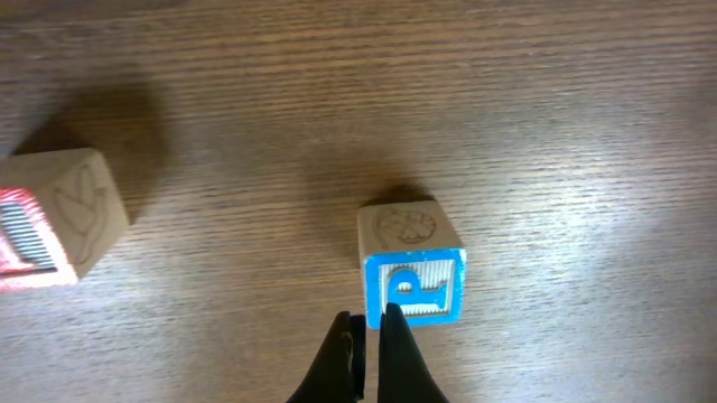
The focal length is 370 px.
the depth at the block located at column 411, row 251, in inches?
4.1 in
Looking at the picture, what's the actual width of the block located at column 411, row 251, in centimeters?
3.1 cm
